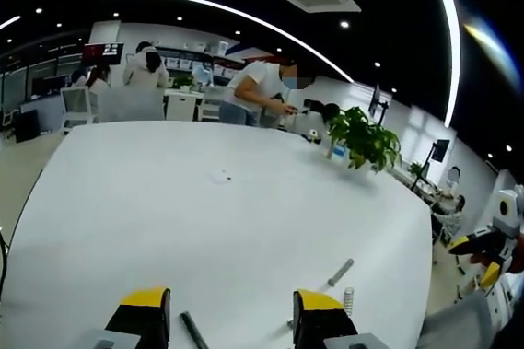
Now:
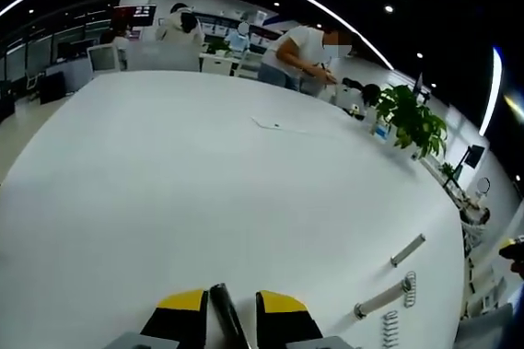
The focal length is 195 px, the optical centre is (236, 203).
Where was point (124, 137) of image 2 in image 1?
[108, 206]
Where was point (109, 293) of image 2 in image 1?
hidden
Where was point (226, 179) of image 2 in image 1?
[189, 237]
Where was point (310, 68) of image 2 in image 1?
[269, 102]
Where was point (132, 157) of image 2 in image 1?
[118, 225]
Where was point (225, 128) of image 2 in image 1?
[187, 188]
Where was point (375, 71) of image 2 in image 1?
[336, 86]
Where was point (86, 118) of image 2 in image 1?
[71, 183]
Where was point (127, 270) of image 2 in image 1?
hidden
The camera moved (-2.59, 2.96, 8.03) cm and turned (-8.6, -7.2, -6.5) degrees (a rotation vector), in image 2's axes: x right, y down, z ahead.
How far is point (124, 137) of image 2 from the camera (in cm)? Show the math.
Same point in image 1: (108, 206)
Lens distortion: too large to triangulate
Depth ≈ 23.5 cm
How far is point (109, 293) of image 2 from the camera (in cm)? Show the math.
Same point in image 1: hidden, so can't triangulate
Depth ≈ 10.4 cm
